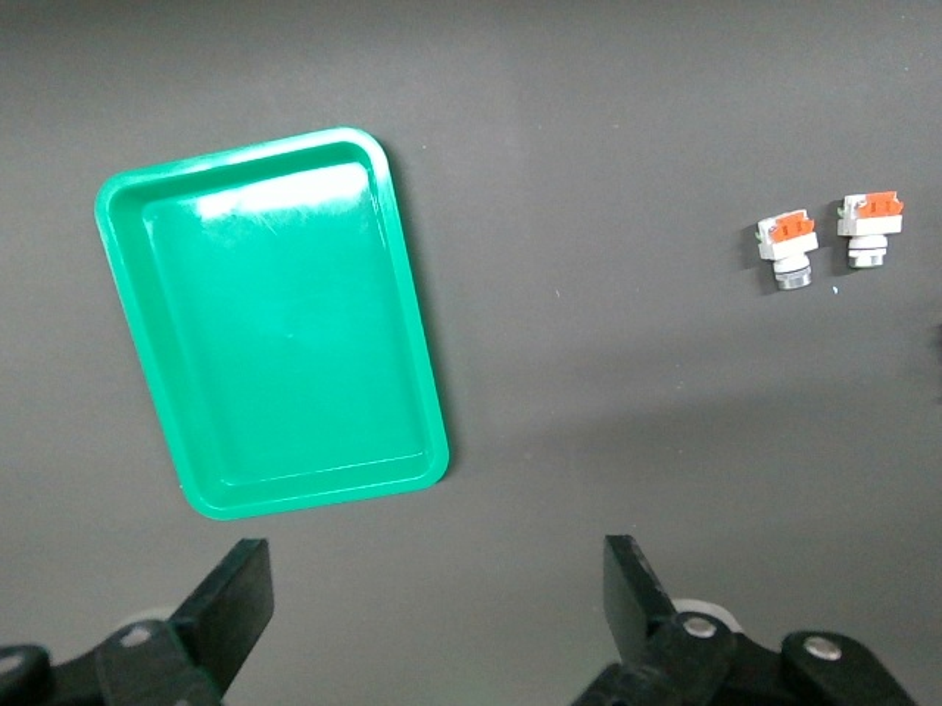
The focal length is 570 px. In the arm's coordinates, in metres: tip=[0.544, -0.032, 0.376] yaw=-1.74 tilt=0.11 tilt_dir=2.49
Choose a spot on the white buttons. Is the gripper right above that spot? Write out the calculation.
White buttons: at (788, 247)
Going straight down, the gripper lands at: (485, 350)
Error right in the image ~ 0.259 m
Error up in the image ~ 0.092 m
Image right, in the arm's axes = (cos(yaw), sin(yaw)) = (cos(-1.74), sin(-1.74)) = (-0.168, -0.986)
Image up, in the arm's axes = (-sin(yaw), cos(yaw)) = (0.986, -0.168)
Move = error right * image right + error up * image up = 0.259 * (-0.168, -0.986) + 0.092 * (0.986, -0.168) = (0.047, -0.271) m
New position = tip + move = (0.544, -0.032) + (0.047, -0.271) = (0.591, -0.303) m
Length of the move = sqrt(0.047**2 + (-0.271)**2) = 0.275 m
Lined up (within 0.02 m)? 0.275 >= 0.02, so no
